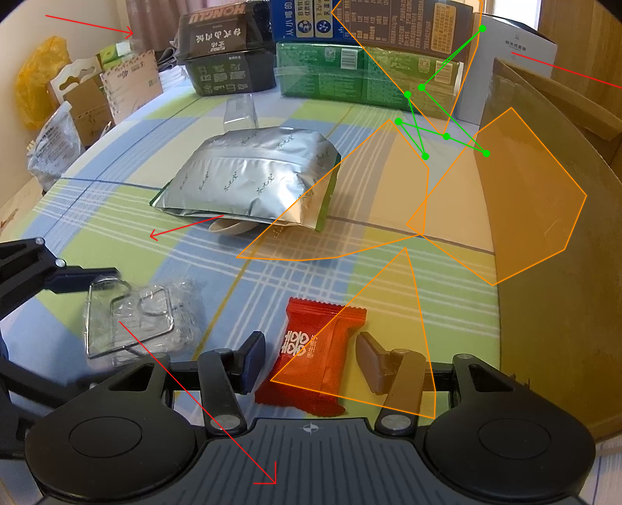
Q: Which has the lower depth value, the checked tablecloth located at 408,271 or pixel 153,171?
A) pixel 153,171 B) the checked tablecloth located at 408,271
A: B
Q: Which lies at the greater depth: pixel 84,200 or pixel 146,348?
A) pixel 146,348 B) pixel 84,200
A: B
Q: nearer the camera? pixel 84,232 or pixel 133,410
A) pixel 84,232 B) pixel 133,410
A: B
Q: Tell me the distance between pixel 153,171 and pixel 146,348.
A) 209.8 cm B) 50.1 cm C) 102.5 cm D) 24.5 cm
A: D
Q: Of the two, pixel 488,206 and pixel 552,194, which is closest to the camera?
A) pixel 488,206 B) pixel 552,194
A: B
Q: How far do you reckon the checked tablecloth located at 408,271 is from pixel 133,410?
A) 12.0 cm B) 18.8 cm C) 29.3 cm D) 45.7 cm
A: B
